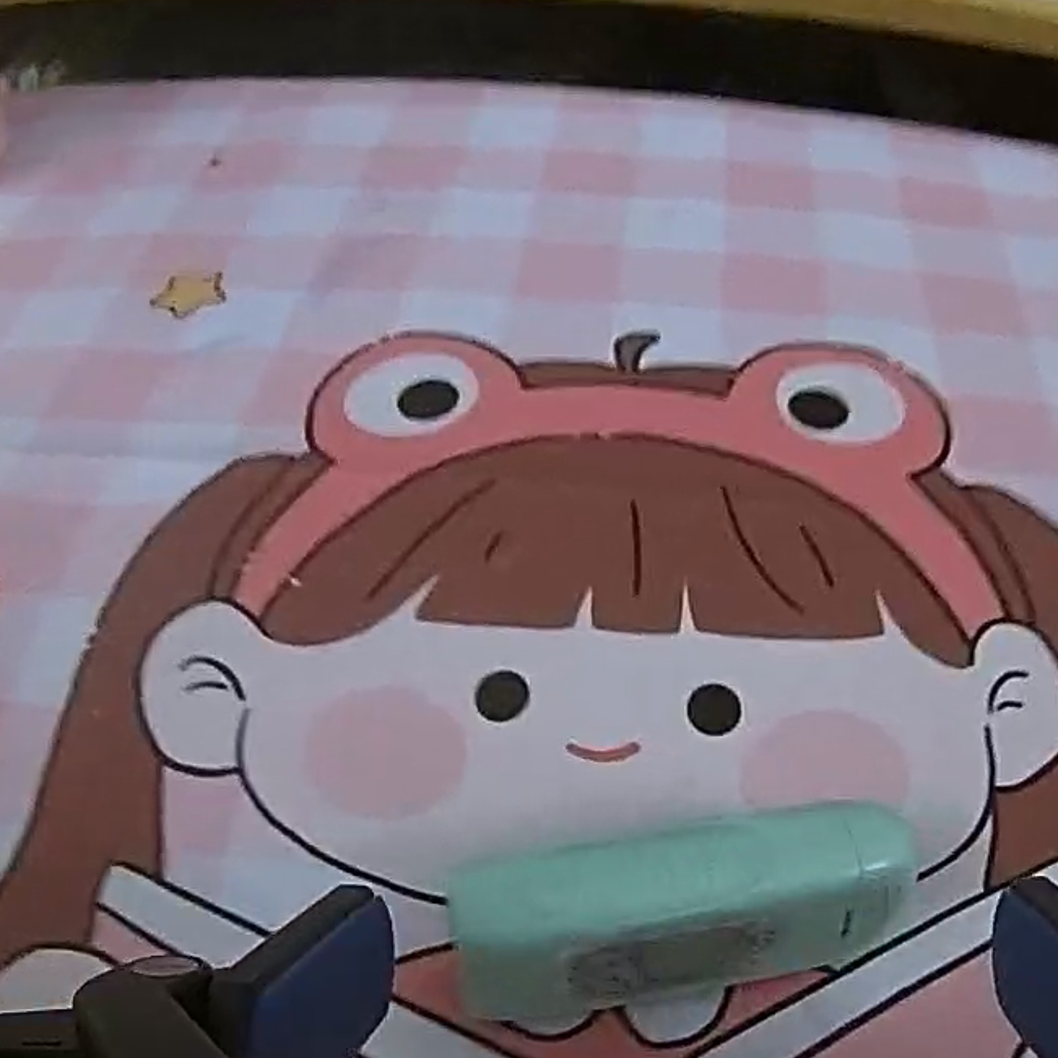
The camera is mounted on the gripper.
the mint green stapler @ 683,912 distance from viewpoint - 16 centimetres
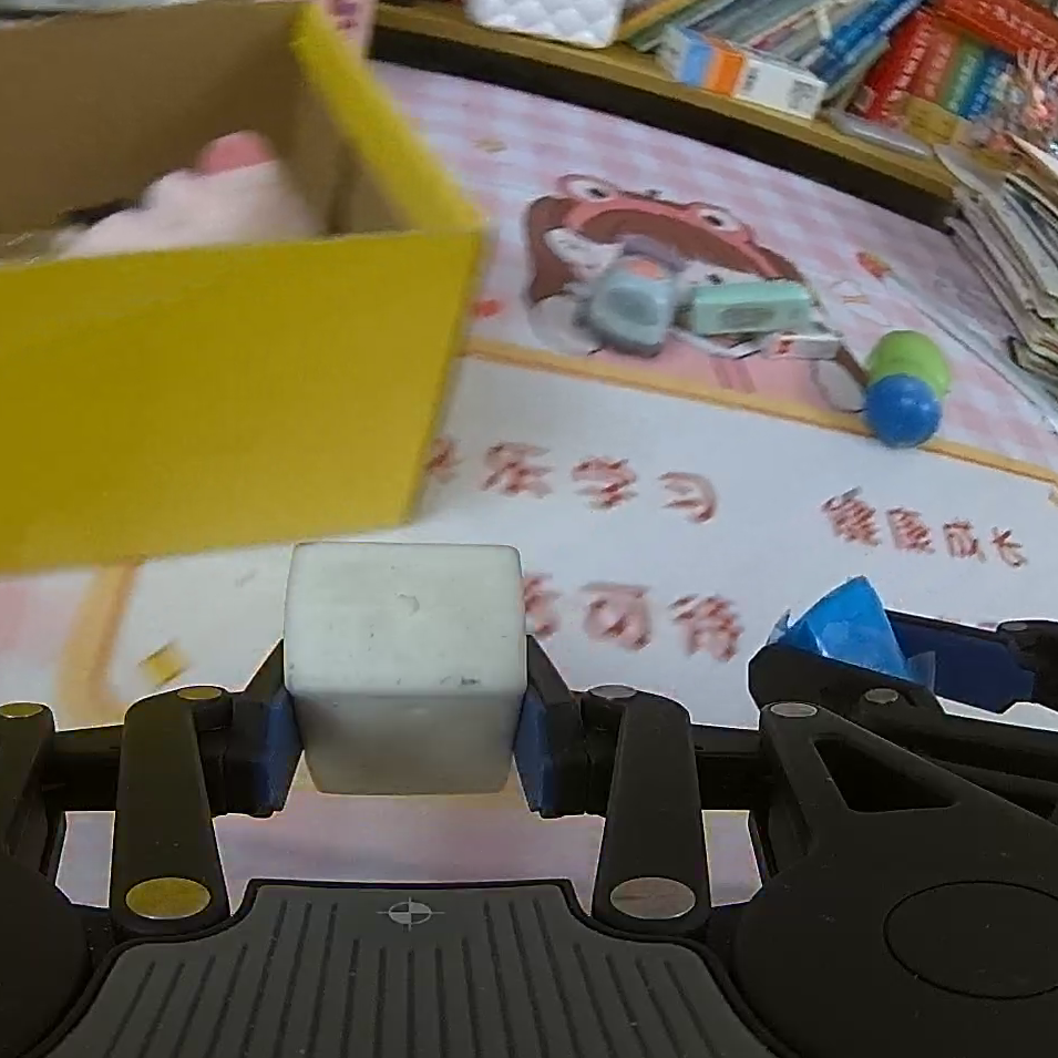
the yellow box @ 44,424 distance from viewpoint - 20 centimetres
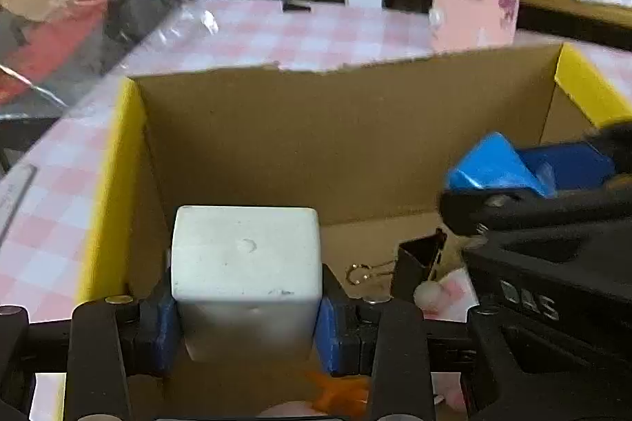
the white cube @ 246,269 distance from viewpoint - 12 centimetres
